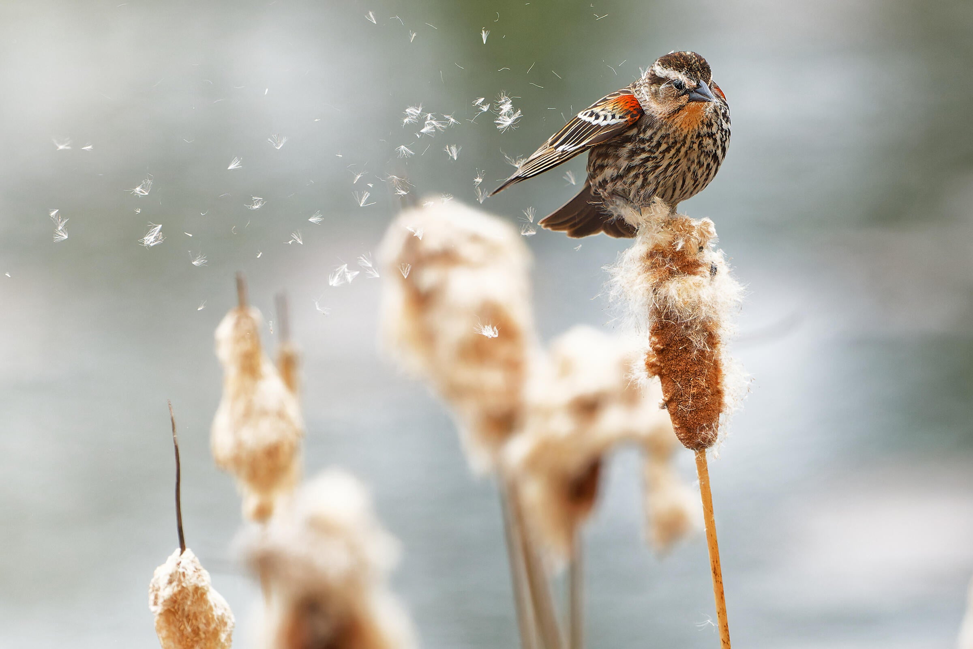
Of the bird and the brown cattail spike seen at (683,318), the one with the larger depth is the bird.
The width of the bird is 0.086 meters.
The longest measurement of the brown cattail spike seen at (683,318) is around 0.144 meters.
